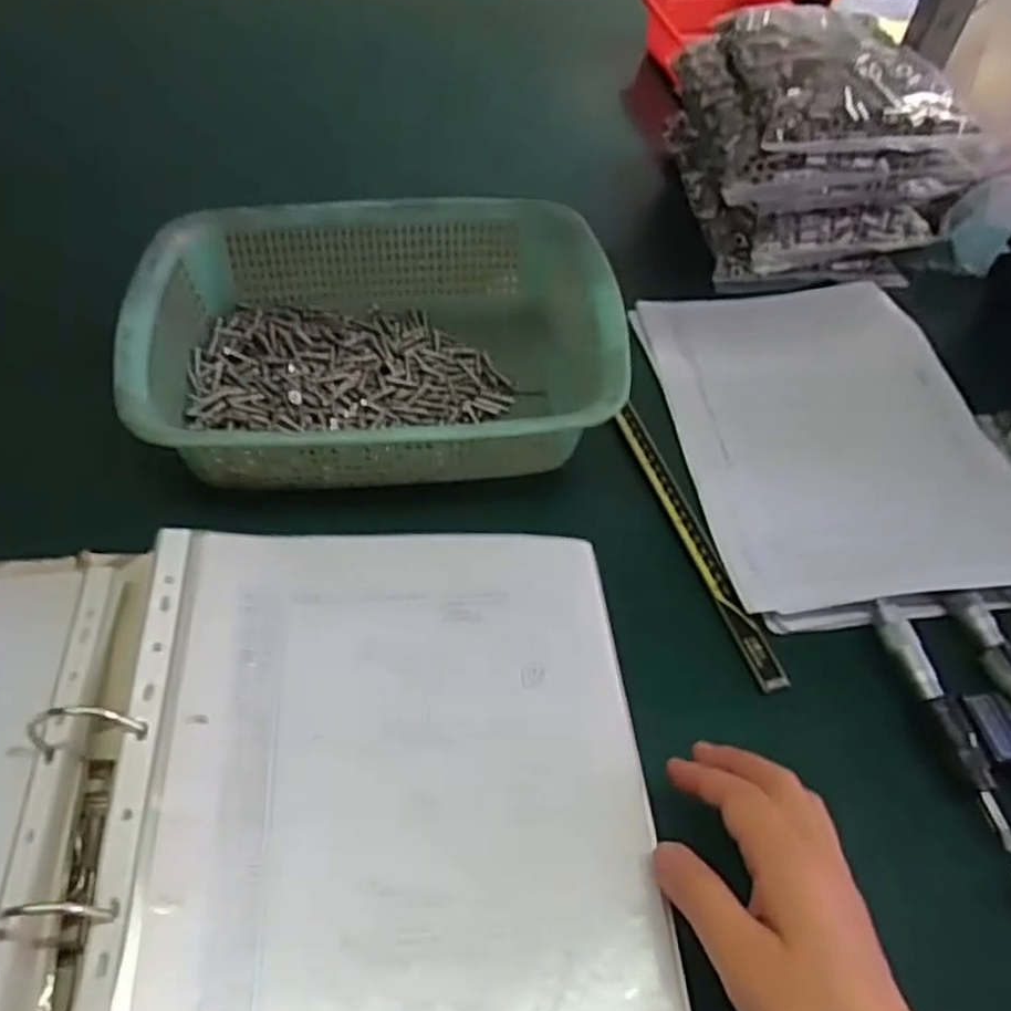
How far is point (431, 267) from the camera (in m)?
0.49
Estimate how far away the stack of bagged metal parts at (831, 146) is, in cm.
64.5
